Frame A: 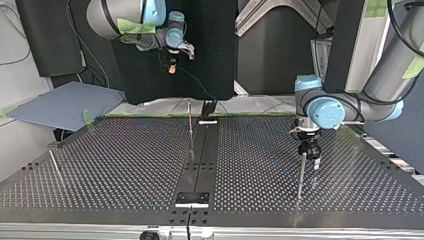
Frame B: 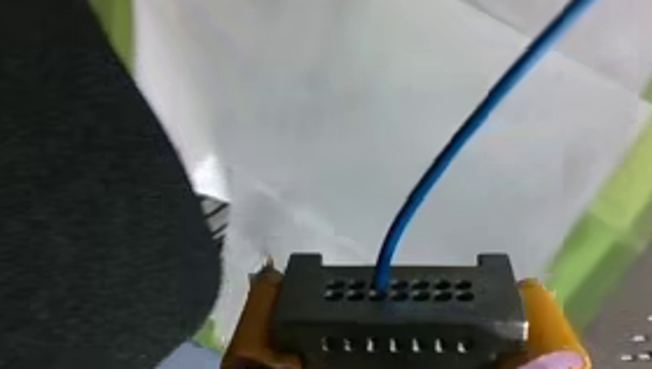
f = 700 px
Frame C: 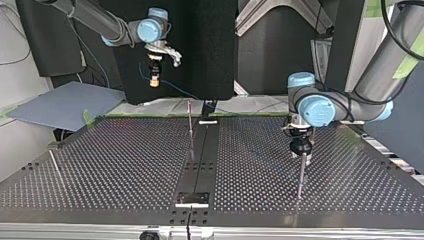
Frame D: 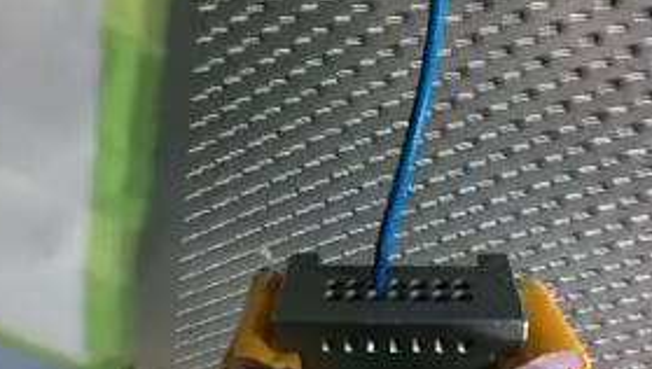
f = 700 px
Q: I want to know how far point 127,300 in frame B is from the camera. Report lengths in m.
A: The depth is 0.604 meters.
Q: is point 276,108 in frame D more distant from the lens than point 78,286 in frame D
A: No.
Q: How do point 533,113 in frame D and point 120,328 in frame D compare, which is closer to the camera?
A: Point 533,113 in frame D sits closer.
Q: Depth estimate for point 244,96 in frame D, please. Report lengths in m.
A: The depth is 0.446 meters.
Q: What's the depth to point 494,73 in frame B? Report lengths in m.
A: Around 0.417 meters.
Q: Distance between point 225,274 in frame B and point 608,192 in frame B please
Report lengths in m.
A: Best guess: 0.396 meters.
